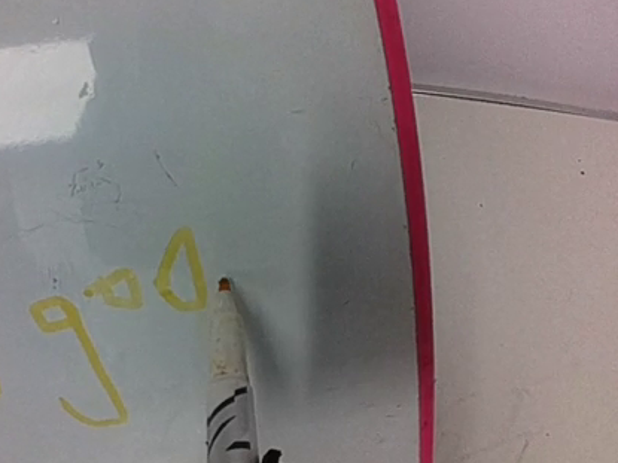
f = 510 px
[request] Find the real distance, not the image one, between the board at pixel (213, 99) and the white marker at pixel (230, 393). Measure in mm. Tell me briefly.
[reply] Straight line: 70 millimeters.
[request] Does pixel (292, 285) appear deeper in the image than the white marker at pixel (230, 393)?
[reply] yes
[request] Can you tell how far the board at pixel (213, 99) is from the camera, in mm? Tell me briefly.
[reply] It's about 122 millimeters away.
[request] Report the depth value at pixel (279, 215). Measure in mm. Tell me briefly.
[reply] About 138 millimeters from the camera.
[request] what's the real distance pixel (279, 215) to pixel (116, 387)
Measure in mm. Tell me briefly.
[reply] Approximately 74 millimeters.
[request] Roughly how far is pixel (322, 76) from pixel (174, 325) in the actual scene, in mm? Tell me briefly.
[reply] Best guess: 80 millimeters.
[request] Which is nearer to the camera, would you say: pixel (127, 256) or pixel (599, 227)? Tell me briefly.
[reply] Pixel (127, 256) is in front.
